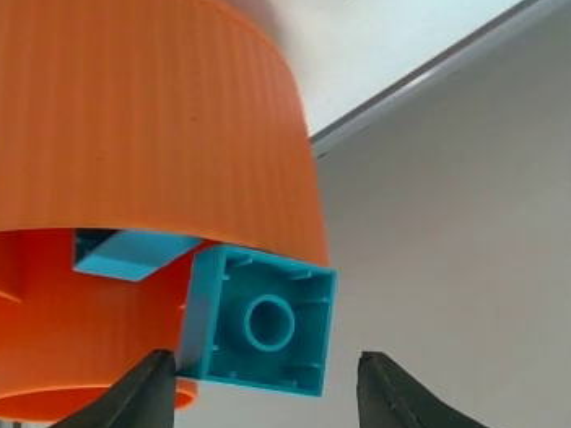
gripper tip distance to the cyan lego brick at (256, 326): 0.4 inches
